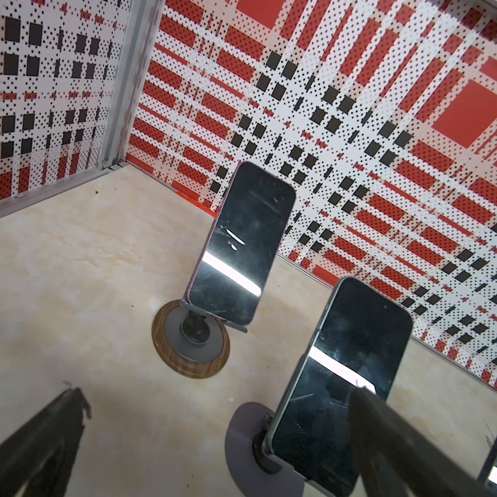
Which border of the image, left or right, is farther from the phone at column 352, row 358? Left.
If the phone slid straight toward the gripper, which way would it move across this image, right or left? Left.
